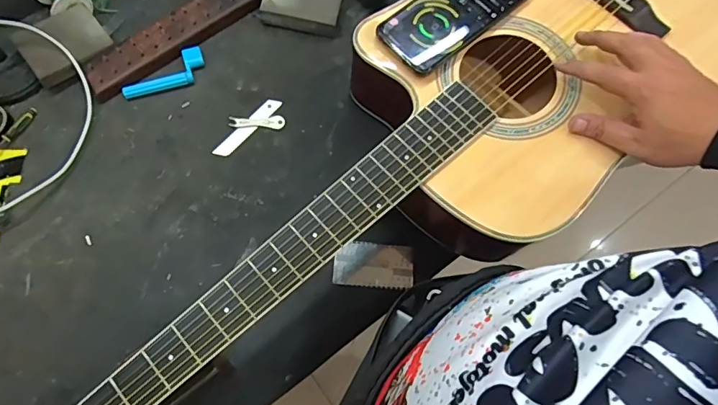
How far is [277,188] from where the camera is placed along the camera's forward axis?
57.6 cm

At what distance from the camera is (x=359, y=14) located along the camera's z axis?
679mm

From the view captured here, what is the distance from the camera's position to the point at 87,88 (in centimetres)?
58.0

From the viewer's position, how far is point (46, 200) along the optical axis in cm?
54.4

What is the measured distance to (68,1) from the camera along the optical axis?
595mm

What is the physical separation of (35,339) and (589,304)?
20.87 inches

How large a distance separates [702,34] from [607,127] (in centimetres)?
17.8

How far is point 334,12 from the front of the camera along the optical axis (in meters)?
0.62

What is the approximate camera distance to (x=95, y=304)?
511 millimetres

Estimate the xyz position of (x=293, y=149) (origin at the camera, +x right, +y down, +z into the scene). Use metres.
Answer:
(-0.082, -0.066, 0.594)

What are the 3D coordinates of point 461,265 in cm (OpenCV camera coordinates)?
(11.2, 7.0, 54.2)

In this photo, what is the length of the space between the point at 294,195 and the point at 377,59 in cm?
18.3

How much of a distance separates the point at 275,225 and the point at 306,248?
13.4 cm

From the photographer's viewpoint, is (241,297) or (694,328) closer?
(694,328)

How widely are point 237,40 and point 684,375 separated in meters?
0.60

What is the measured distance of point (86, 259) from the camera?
52.5 centimetres

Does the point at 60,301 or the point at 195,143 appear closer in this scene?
the point at 60,301

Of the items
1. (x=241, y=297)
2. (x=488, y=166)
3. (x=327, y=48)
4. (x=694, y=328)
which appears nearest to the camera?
(x=694, y=328)

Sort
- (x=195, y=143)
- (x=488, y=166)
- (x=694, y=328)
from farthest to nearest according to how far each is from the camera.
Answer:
(x=195, y=143)
(x=488, y=166)
(x=694, y=328)

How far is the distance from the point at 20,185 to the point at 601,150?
2.095 feet

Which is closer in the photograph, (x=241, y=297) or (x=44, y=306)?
(x=241, y=297)

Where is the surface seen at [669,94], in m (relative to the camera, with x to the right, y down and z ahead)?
(0.259, -0.091, 0.430)

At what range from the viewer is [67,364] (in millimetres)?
486
